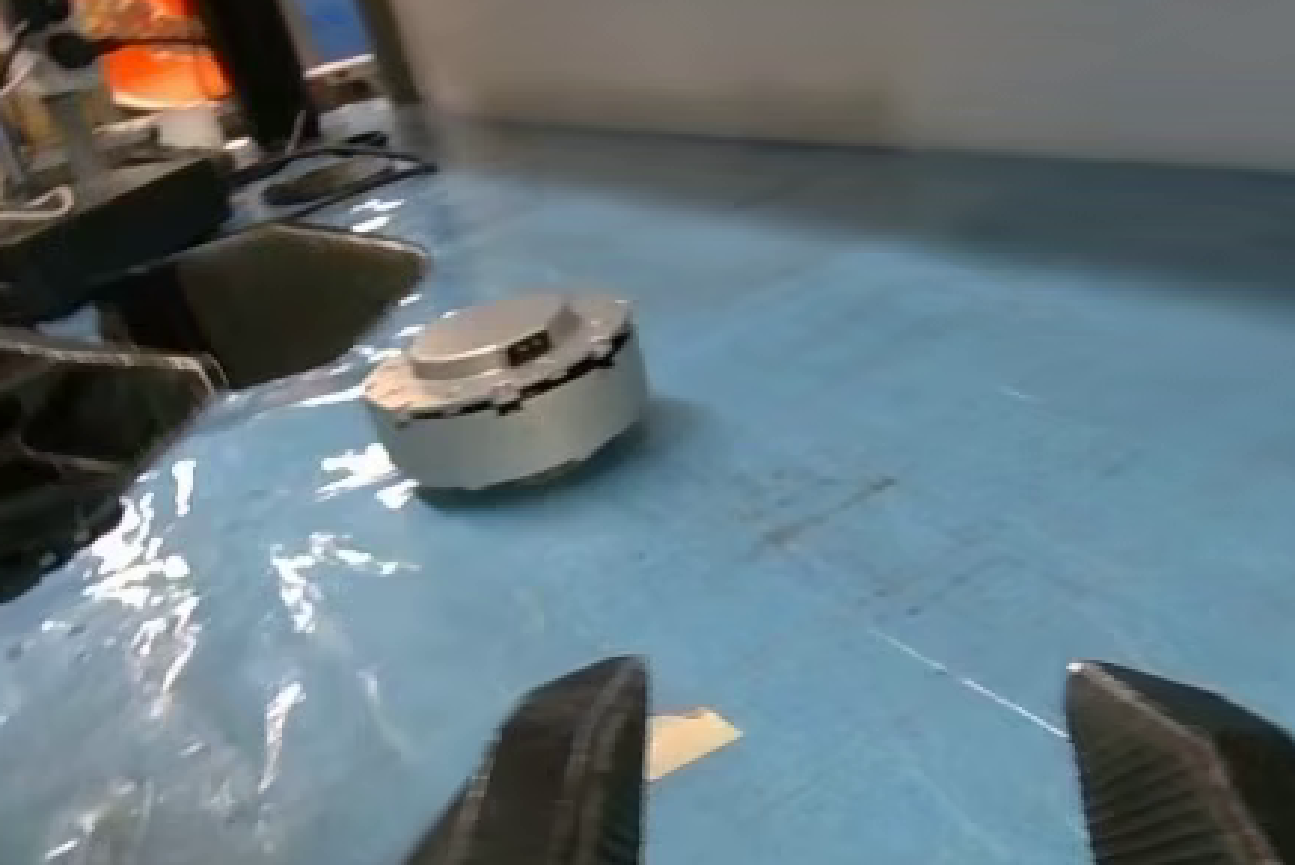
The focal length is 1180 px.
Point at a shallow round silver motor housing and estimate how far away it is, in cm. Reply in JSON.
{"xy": [512, 390], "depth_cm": 36.2}
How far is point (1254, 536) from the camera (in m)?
0.274
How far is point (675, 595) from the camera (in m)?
0.303
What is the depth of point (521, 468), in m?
0.371
